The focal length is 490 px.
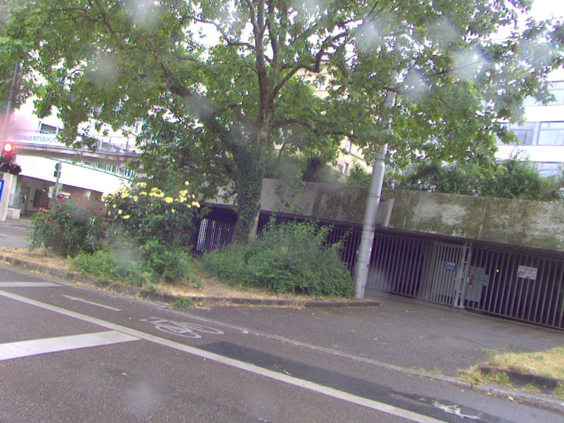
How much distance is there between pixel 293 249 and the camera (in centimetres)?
1473

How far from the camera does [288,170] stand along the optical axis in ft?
70.1

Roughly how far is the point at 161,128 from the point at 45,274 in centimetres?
968

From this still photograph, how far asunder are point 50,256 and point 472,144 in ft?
36.4

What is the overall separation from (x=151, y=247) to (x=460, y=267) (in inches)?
512

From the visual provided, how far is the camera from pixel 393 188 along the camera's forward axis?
20780mm

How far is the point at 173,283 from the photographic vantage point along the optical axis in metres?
11.2

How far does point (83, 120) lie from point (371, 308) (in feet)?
40.9

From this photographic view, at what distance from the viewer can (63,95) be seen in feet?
62.2

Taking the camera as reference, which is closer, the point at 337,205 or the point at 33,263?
the point at 33,263

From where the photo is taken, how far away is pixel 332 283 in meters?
14.0

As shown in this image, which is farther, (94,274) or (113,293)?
(94,274)

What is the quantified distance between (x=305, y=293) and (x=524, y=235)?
8432 mm

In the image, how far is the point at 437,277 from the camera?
1986 centimetres

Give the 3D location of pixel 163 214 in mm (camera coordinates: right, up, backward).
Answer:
(-2771, -79, -11249)

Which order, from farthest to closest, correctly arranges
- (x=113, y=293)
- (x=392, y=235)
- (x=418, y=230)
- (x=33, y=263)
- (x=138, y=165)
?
1. (x=392, y=235)
2. (x=138, y=165)
3. (x=418, y=230)
4. (x=33, y=263)
5. (x=113, y=293)

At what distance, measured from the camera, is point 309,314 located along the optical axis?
11.2 m

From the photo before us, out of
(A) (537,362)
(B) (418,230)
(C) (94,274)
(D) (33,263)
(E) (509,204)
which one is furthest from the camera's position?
(B) (418,230)

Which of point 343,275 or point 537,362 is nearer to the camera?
point 537,362

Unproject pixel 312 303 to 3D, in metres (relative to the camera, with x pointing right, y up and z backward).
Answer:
(0.78, -2.28, -12.67)

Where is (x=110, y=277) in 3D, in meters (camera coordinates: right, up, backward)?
(-3.75, -1.40, -10.45)

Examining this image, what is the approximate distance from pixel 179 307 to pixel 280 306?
3021mm

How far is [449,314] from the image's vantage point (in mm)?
16365
